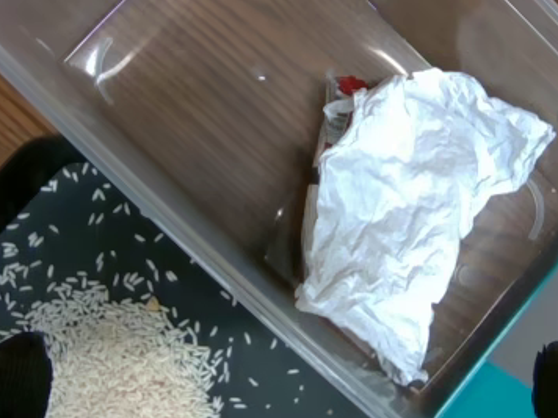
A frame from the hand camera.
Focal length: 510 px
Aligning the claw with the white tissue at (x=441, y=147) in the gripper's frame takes 8 cm right and 3 cm down.
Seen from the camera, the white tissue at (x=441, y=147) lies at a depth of 28 cm.
